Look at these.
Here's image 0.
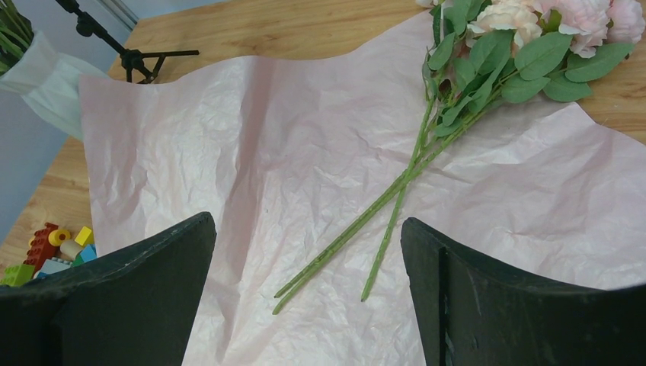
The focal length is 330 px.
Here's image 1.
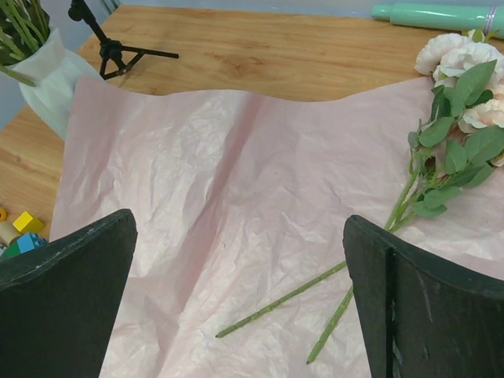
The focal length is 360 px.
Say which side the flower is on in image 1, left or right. right
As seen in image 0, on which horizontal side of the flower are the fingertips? left
